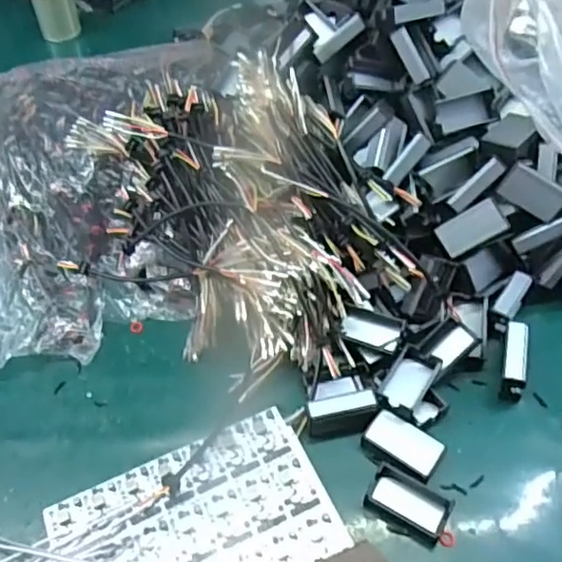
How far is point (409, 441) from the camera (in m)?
0.423
